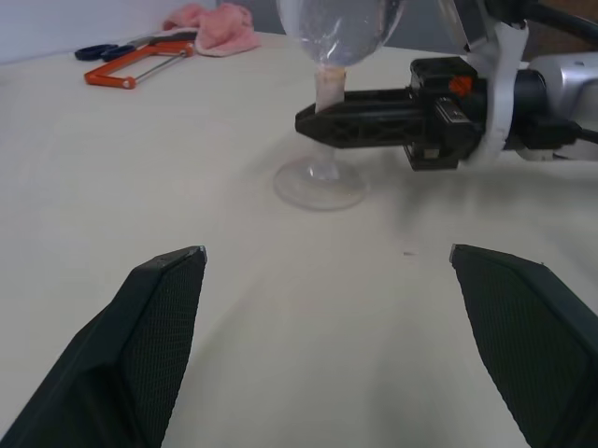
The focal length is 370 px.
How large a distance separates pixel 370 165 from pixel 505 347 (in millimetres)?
226

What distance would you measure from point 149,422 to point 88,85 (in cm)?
49.1

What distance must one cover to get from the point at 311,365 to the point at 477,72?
18.2 centimetres

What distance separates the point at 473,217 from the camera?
9.28 inches

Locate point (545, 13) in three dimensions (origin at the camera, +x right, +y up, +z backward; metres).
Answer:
(0.123, 0.108, -0.180)

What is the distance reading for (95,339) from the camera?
61 mm

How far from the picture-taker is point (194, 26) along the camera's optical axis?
0.630m

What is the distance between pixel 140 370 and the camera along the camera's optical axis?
0.210 feet

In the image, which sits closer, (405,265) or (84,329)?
(84,329)

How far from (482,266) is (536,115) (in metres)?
0.172

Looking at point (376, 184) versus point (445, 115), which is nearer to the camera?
point (445, 115)

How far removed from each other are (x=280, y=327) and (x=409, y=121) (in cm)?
13.4

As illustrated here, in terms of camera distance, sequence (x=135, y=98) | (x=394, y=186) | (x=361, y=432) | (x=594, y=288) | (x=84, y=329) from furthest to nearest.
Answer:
(x=135, y=98) → (x=394, y=186) → (x=594, y=288) → (x=361, y=432) → (x=84, y=329)

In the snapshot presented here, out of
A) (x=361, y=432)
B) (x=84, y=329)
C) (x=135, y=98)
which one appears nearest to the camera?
(x=84, y=329)

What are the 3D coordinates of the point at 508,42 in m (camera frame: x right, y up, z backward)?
(0.106, 0.095, -0.182)

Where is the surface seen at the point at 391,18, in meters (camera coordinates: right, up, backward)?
(0.047, 0.106, -0.182)

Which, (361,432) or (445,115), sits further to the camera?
(445,115)

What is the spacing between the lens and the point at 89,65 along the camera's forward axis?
0.511 metres

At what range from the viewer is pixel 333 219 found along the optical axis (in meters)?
0.236

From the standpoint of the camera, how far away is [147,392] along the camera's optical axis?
2.60 inches

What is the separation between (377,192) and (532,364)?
0.649 feet

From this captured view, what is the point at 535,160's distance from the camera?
0.235 m

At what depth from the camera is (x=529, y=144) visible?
0.214 meters
